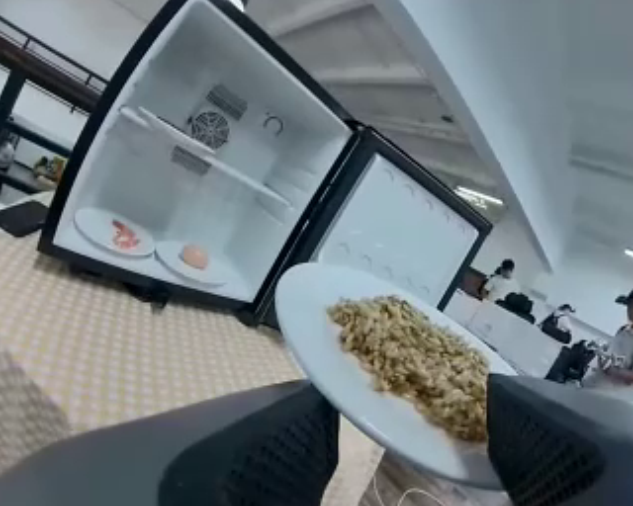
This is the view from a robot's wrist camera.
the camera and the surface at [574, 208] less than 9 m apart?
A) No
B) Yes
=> B
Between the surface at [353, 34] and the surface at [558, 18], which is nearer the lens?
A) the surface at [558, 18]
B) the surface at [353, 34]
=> A
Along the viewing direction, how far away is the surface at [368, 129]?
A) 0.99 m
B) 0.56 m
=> B
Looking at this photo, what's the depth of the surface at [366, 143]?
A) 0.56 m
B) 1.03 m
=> A
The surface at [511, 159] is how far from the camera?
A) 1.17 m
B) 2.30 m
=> B
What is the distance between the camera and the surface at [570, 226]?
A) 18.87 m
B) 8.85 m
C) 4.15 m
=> C
